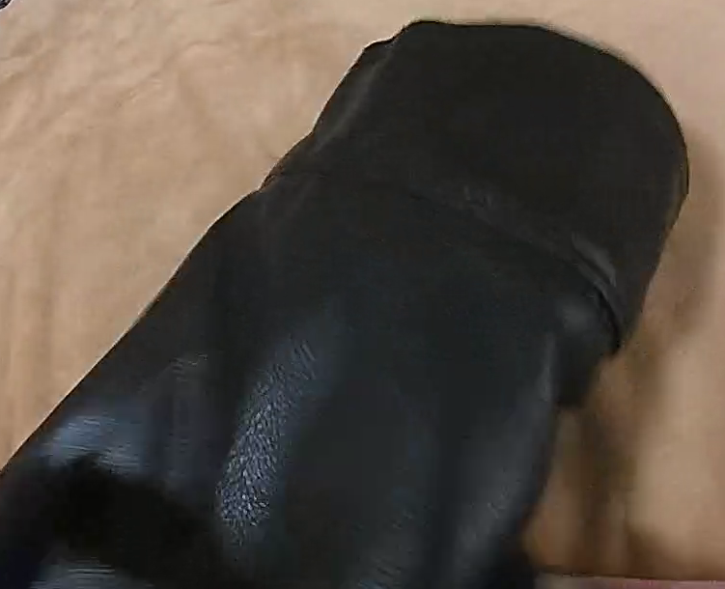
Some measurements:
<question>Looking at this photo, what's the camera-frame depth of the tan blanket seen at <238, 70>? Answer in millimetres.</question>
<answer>It's 211mm away.</answer>
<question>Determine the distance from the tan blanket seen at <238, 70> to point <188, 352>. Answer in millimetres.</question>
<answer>Around 155mm.</answer>
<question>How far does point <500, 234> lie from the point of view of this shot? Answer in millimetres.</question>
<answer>Estimated at 90mm.</answer>
